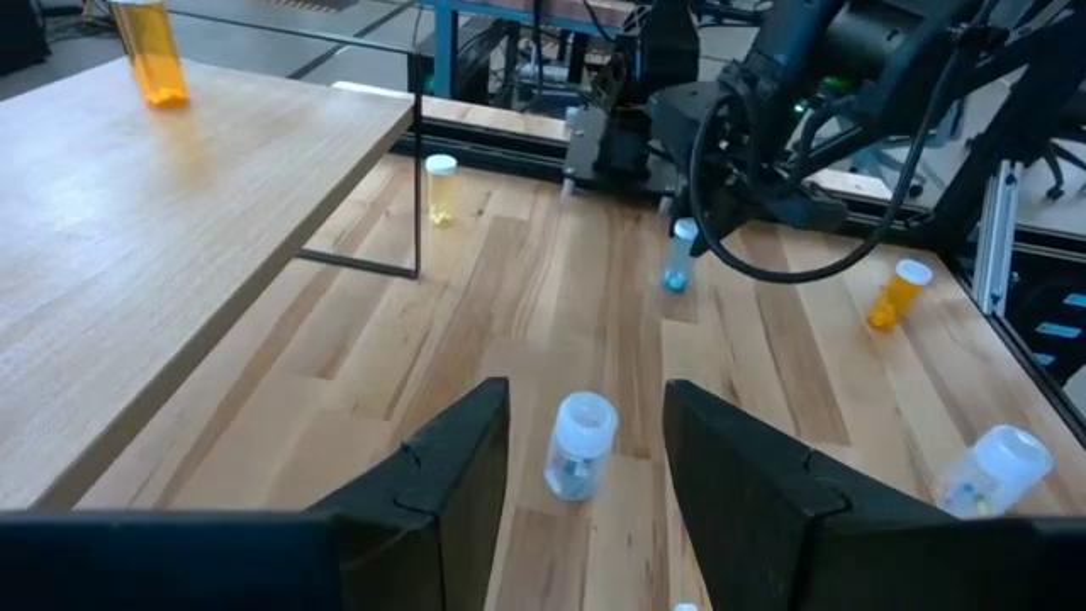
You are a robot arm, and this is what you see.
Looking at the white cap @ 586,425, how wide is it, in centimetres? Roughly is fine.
3
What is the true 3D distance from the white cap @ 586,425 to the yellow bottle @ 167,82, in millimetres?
303
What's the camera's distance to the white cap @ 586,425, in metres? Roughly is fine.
0.29
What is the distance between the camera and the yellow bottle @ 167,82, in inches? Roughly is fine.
12
